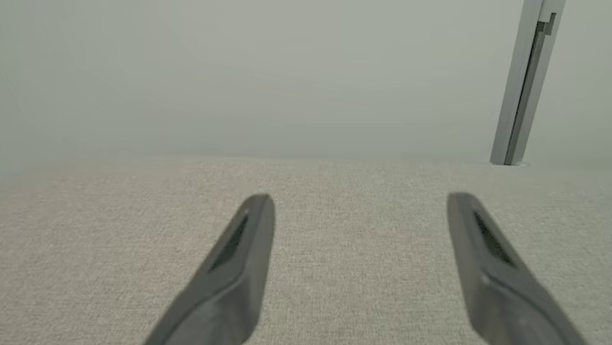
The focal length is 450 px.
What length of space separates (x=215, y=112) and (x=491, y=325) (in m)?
0.692

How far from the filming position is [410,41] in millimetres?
671

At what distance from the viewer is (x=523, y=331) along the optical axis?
66mm

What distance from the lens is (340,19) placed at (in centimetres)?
66.5

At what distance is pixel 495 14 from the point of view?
0.646 m

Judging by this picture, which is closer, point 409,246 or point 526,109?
point 409,246

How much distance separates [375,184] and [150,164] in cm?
22.9

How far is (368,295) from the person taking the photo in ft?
0.904

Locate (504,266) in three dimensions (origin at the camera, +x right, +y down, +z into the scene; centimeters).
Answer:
(3.6, 1.7, 7.7)

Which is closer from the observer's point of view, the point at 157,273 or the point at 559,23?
the point at 157,273

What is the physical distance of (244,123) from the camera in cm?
74.0

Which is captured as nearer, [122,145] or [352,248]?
[352,248]

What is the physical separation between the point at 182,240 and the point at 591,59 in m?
0.687

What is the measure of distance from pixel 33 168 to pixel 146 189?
0.140 m

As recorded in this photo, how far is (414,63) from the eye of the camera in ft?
2.247

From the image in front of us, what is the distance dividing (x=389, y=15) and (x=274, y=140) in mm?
270

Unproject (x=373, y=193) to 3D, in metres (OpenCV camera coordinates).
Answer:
(0.062, 0.019, 0.402)

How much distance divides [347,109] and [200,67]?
0.765 feet

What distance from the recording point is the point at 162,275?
0.993 feet

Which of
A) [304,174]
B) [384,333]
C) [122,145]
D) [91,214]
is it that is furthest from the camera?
[122,145]

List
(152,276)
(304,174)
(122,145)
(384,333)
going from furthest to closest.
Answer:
(122,145), (304,174), (152,276), (384,333)

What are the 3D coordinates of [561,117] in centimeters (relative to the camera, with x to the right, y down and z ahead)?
(44.1, -9.6, 71.3)

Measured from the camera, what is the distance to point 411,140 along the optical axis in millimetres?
738
